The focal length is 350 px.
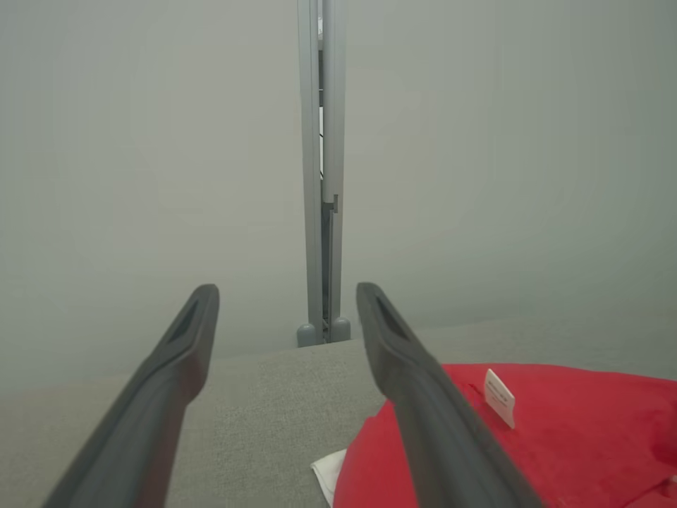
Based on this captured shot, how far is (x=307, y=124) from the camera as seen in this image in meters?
0.59

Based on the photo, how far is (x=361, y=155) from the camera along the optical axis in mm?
644

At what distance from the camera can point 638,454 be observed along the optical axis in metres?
0.22

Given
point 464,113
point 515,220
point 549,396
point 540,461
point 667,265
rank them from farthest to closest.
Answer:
point 667,265 > point 515,220 > point 464,113 > point 549,396 > point 540,461

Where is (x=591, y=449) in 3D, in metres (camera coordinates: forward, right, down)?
(0.219, 0.154, 0.119)

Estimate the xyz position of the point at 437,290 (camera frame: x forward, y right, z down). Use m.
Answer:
(0.776, 0.211, 0.079)

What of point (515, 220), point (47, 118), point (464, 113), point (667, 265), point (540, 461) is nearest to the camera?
point (540, 461)

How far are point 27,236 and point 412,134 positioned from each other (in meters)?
0.70

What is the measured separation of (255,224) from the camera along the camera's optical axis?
62.1cm

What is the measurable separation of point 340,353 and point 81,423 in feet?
0.93

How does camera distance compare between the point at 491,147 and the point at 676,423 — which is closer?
the point at 676,423

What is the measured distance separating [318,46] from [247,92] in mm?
140

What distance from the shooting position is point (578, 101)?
2.330ft

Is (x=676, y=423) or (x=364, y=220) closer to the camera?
(x=676, y=423)

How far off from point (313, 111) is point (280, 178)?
0.12 m

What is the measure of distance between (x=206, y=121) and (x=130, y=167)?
0.487 ft

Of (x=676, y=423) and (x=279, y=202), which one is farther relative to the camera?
(x=279, y=202)

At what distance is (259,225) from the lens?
62.3 cm

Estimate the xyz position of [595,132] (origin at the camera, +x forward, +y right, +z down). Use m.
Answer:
(0.740, 0.503, -0.237)

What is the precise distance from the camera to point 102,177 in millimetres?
527

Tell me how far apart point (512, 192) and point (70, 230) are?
832 millimetres

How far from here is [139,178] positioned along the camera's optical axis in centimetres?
54.4

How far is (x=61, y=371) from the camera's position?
60.5 cm
